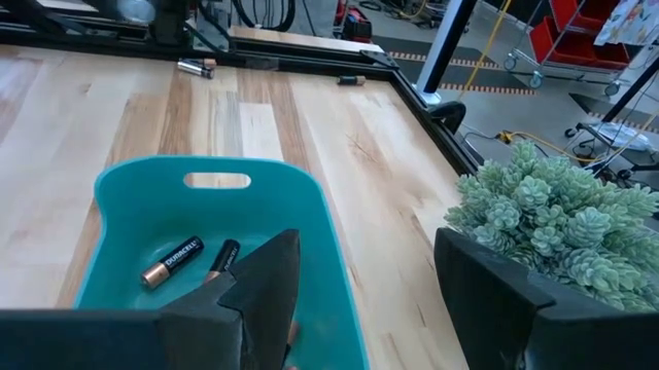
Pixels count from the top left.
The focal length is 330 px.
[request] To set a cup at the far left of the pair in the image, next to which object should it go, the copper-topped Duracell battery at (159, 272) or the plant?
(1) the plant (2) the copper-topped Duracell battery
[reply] (2) the copper-topped Duracell battery
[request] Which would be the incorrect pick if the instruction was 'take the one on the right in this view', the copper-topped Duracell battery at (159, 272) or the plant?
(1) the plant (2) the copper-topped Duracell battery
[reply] (2) the copper-topped Duracell battery
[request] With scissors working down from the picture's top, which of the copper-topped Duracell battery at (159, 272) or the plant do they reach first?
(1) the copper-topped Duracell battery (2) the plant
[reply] (2) the plant
